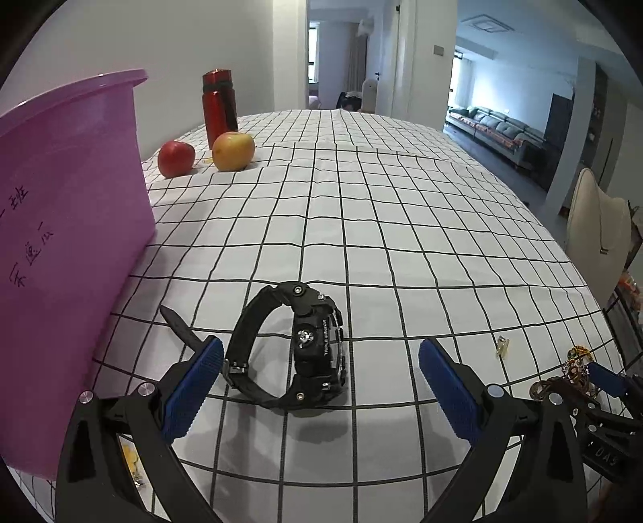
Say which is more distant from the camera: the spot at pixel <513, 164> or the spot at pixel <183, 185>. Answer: spot at pixel <513, 164>
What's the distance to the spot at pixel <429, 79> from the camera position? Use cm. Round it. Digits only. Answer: 143
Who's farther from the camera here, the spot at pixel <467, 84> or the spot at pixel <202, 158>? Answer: spot at pixel <467, 84>
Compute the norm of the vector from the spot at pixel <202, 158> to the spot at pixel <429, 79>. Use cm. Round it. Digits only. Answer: 201
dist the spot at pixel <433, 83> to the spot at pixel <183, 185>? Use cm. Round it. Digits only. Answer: 212
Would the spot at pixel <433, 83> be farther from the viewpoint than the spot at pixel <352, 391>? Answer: yep
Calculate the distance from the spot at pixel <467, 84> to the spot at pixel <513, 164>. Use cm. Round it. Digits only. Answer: 335
